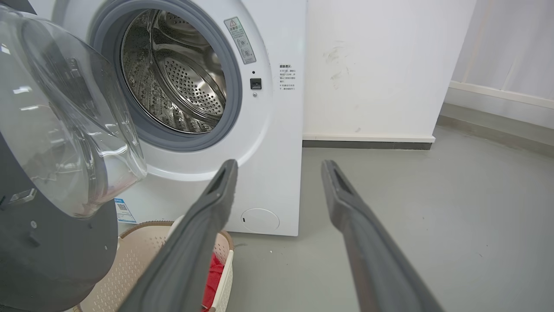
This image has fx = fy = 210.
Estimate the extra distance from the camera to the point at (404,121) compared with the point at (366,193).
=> 18.5 centimeters
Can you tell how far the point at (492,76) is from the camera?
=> 124.4 centimeters
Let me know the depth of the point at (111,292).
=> 48.3 centimeters
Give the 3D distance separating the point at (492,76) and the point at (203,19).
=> 170.3 centimeters
